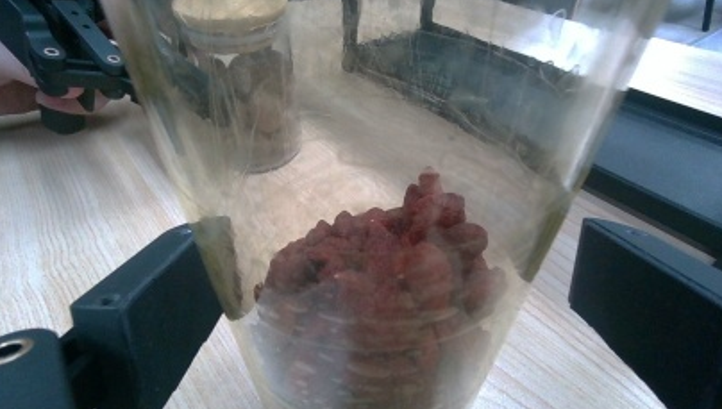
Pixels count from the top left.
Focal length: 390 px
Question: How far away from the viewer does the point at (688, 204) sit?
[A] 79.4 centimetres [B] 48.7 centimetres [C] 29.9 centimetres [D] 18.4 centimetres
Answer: [D] 18.4 centimetres

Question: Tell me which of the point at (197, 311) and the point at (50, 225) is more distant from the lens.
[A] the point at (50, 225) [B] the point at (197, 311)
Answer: [A] the point at (50, 225)

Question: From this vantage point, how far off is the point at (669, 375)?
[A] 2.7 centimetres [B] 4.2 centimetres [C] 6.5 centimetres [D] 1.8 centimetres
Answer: [C] 6.5 centimetres

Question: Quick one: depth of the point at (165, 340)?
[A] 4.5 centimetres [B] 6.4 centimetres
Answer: [B] 6.4 centimetres

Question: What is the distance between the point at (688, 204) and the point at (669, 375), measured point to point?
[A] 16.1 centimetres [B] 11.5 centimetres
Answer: [A] 16.1 centimetres

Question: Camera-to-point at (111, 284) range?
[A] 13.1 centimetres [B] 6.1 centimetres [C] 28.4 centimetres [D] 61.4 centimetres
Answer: [B] 6.1 centimetres

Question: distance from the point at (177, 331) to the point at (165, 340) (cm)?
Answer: 0.4 centimetres

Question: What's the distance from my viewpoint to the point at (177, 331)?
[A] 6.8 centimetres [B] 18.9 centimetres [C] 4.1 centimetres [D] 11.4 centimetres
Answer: [A] 6.8 centimetres

